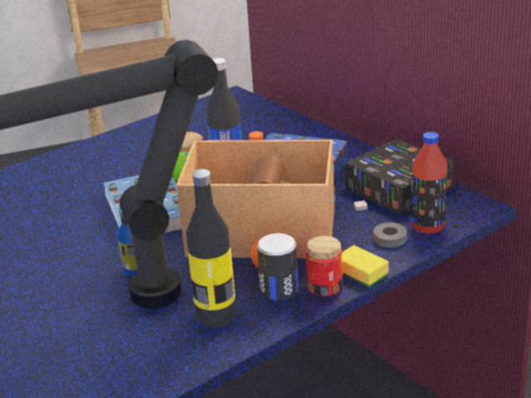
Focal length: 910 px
Question: What distance is the box at (388, 175) from the camera at? Answer in cm. Round it. Return JSON.
Answer: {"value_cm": 201}

Question: camera to the bottle at (210, 258) distance pls
Answer in cm. Round it. Return JSON.
Answer: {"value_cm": 161}

Question: For this image, is the cup at (269, 170) less than 90 centimeters away from the camera? Return JSON.
Answer: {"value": false}

Question: Which is the closer of the two, point (111, 202) or point (145, 295)? Return JSON.
Answer: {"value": "point (145, 295)"}

Question: Find the distance between point (378, 188) and the camera. Answer in cm. Round it. Return JSON.
Answer: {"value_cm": 201}

Question: Say the depth of the sponge at (363, 266). Answer in cm. Round it. Return JSON.
Answer: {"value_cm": 177}

Question: how far away is point (286, 144) from the camera in this shot
Answer in cm. Round it. Return JSON.
Answer: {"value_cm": 196}

Question: If I'm looking through this camera, how far away is point (109, 208)? Answer in cm. Round it. Return JSON.
Answer: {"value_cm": 209}

